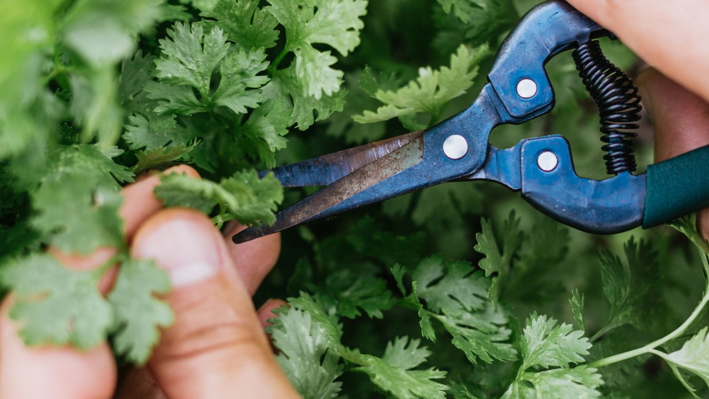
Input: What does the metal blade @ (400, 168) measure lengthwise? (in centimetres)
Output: 8.5 centimetres.
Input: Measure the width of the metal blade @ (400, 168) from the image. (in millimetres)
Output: 13 millimetres.
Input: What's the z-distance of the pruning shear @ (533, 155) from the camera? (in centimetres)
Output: 28.3 centimetres.
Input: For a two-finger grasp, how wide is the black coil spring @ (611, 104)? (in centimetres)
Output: 1.2 centimetres.
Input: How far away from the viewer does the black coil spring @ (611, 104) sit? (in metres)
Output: 0.276 metres.
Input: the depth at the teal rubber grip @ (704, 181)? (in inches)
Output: 10.6 inches.
